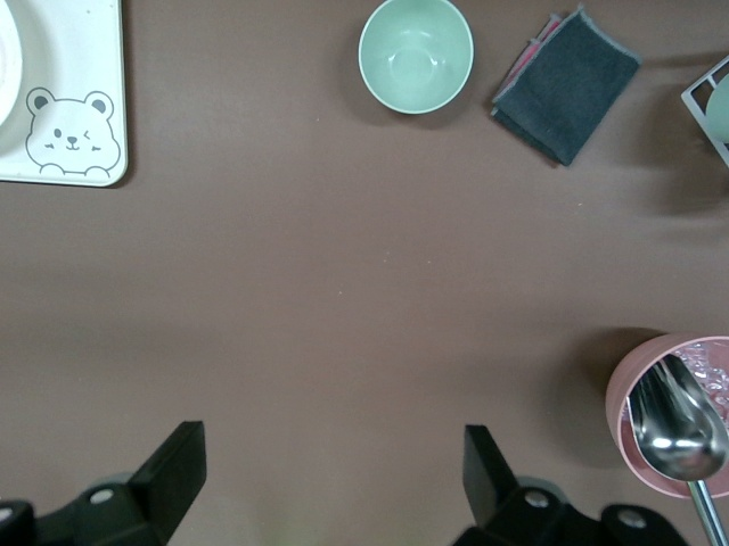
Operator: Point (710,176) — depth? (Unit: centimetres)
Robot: 51.6 centimetres
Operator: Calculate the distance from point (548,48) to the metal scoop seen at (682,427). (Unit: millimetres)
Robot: 461 millimetres
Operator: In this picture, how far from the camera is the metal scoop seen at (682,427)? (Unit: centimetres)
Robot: 51.0 centimetres
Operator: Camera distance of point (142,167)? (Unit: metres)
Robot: 0.535 metres
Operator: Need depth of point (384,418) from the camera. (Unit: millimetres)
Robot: 585 millimetres
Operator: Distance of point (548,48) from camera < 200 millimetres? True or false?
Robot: False
